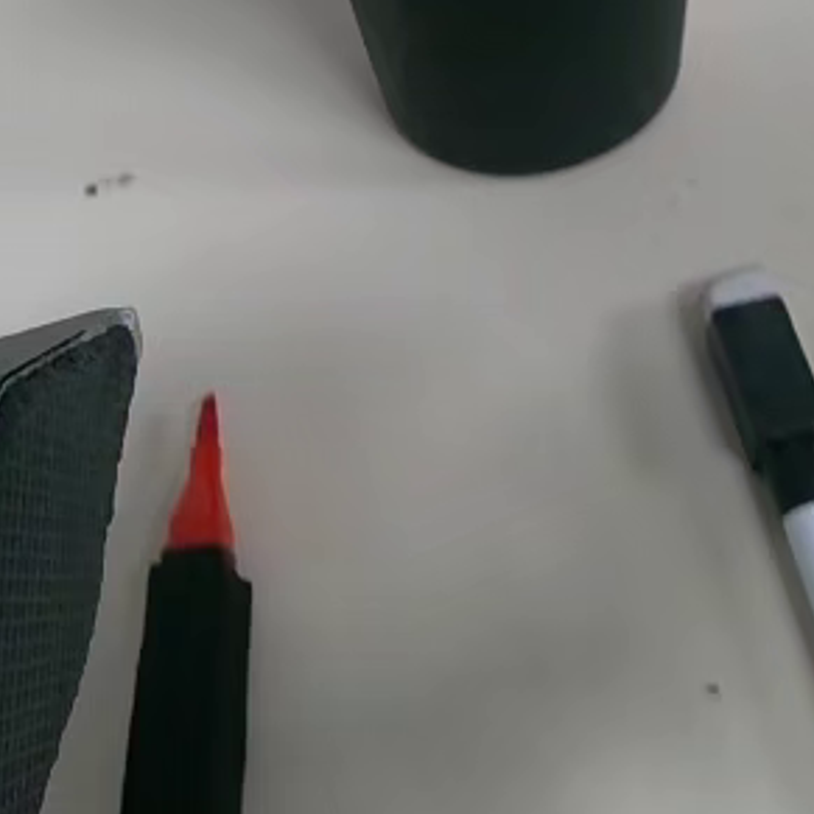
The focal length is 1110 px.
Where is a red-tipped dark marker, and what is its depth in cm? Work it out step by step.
Pixel: (188, 650)
Opposite edges: (141, 653), (247, 660)
Size in pixels = √((247 - 141)² + (660 - 653)²) = 106 px
True size ≈ 1.4 cm
Depth = focal length · true size / size in pixels = 1110 · 1.4 / 106 = 14.7 cm
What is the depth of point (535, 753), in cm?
13.7
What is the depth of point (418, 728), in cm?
14.1
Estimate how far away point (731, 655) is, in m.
0.141
